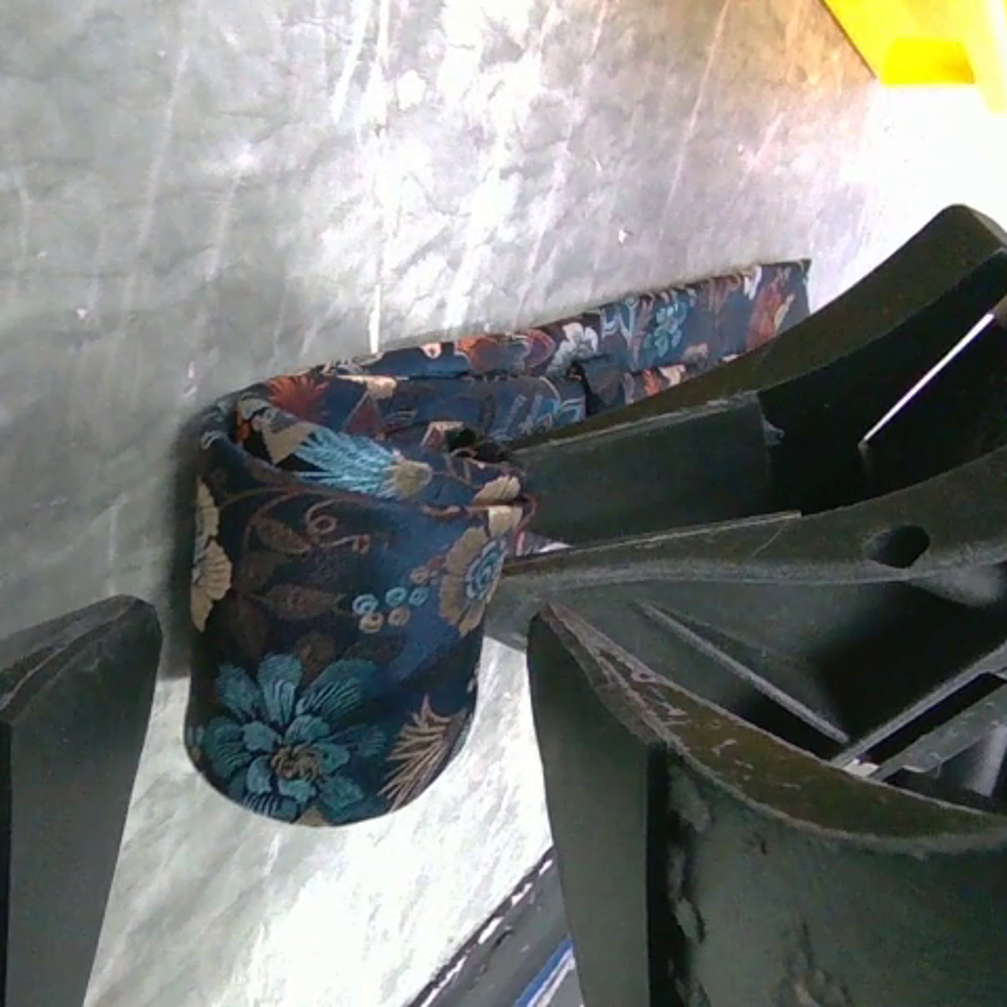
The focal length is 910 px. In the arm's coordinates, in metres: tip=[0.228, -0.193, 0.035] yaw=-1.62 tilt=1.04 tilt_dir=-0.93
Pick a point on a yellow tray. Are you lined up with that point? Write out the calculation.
Yellow tray: pixel (934, 43)
Going straight down, the gripper lands at: (216, 574)
Gap right in the image ≈ 0.390 m
Gap up in the image ≈ 0.139 m
Image right, in the arm's axes = (cos(yaw), sin(yaw)) = (cos(-1.62), sin(-1.62)) = (-0.049, -0.999)
Image up, in the arm's axes = (-sin(yaw), cos(yaw)) = (0.999, -0.049)
Move = gap right × image right + gap up × image up = 0.390 × (-0.049, -0.999) + 0.139 × (0.999, -0.049) = (0.120, -0.396) m
Goal = tip + move = (0.228, -0.193) + (0.120, -0.396) = (0.348, -0.589) m
Distance to move = √(0.120² + (-0.396)²) = 0.414 m
Lined up (within 0.02 m)? 0.414 ≥ 0.02, so no
